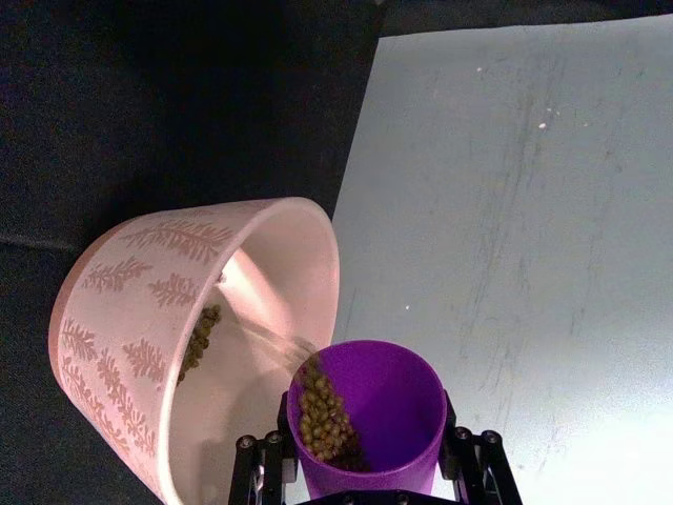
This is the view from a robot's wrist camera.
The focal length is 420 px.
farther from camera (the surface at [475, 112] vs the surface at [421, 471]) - the surface at [475, 112]
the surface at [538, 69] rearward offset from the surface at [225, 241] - 51.8 centimeters
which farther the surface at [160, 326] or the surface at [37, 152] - the surface at [37, 152]
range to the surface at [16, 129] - 13.7 centimeters
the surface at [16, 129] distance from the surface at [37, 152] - 0.9 centimeters
